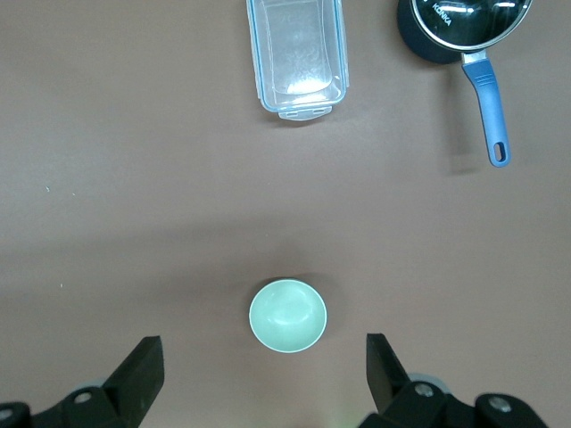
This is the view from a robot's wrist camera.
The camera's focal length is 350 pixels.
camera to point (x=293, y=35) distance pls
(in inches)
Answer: 20.6 inches
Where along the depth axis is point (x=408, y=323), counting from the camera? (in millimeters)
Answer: 648 millimeters
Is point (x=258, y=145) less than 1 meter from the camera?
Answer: Yes
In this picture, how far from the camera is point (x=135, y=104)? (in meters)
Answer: 0.603 meters
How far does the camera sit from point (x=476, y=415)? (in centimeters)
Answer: 9.6 centimeters
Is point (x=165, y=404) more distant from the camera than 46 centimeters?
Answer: Yes
